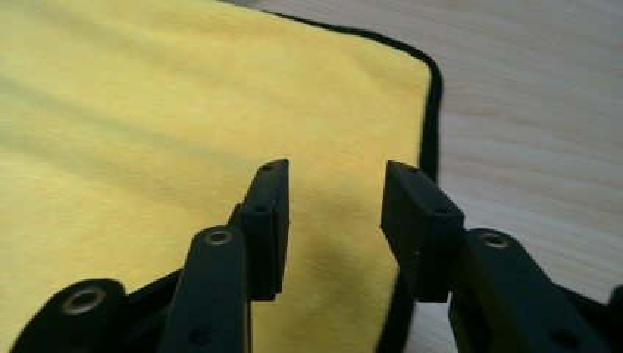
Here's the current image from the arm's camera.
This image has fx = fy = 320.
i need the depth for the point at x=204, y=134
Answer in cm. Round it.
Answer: 15
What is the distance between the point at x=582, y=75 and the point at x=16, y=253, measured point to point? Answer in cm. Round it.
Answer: 31
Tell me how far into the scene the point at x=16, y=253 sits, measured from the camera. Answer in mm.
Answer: 120
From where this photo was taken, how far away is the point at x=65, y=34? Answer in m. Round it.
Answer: 0.18
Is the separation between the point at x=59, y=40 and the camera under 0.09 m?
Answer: no
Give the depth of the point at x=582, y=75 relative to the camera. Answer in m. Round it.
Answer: 0.20
